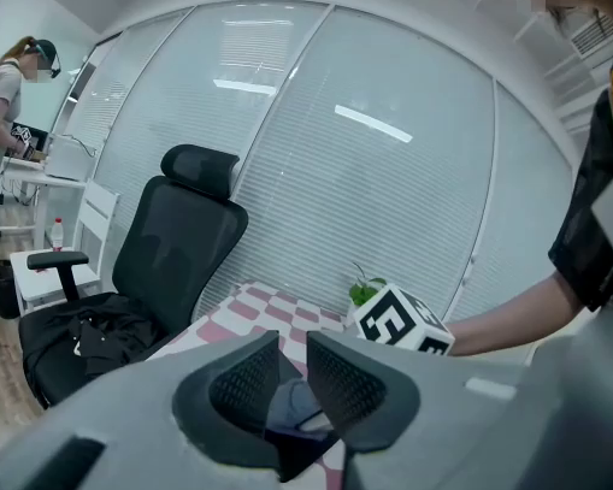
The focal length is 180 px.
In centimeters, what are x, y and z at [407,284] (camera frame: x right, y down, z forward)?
(43.1, 16.8, 71.7)

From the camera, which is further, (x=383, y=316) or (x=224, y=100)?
(x=224, y=100)

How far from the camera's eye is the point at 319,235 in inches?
28.34

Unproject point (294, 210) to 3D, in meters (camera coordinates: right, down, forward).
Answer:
(-0.048, -0.141, 0.718)

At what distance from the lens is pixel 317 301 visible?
73.3cm

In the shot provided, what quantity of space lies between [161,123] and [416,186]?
4.255 ft

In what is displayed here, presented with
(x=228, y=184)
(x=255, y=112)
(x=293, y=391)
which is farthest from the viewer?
(x=255, y=112)

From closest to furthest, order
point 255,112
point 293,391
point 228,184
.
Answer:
point 293,391
point 228,184
point 255,112

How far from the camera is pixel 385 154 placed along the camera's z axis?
27.13 inches

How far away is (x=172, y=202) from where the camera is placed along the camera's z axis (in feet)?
1.946

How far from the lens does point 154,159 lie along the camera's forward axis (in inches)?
27.92

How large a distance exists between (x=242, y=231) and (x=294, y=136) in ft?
1.515

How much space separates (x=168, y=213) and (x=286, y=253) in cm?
49.6

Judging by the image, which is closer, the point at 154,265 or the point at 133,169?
the point at 154,265

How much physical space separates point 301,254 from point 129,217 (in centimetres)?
95.9

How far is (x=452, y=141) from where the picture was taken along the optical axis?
668 mm

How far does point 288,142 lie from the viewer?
0.703 metres

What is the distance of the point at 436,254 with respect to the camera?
2.309 ft

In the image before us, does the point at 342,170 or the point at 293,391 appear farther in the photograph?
the point at 342,170

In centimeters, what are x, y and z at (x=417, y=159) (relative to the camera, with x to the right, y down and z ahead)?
(48.2, -36.7, 68.4)

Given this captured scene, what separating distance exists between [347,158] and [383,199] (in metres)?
0.222

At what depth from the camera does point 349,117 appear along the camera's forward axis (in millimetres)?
685

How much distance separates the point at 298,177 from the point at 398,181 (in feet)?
1.358
